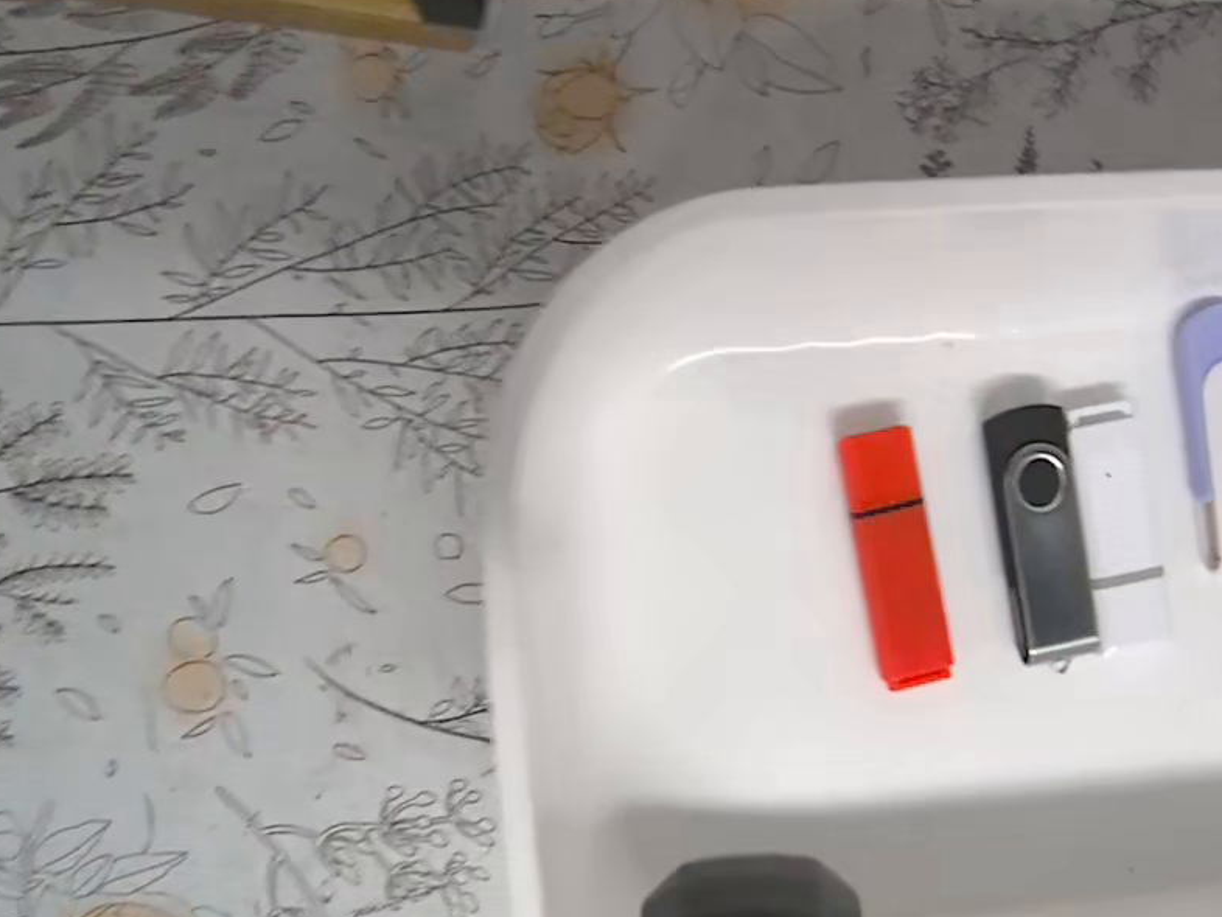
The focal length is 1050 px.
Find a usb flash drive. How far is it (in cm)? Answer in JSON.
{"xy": [876, 456], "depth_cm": 23.7}
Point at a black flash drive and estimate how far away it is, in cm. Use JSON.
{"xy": [1031, 470], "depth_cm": 24.1}
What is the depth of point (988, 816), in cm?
25.0
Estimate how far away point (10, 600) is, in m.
0.223
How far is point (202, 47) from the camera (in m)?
0.221
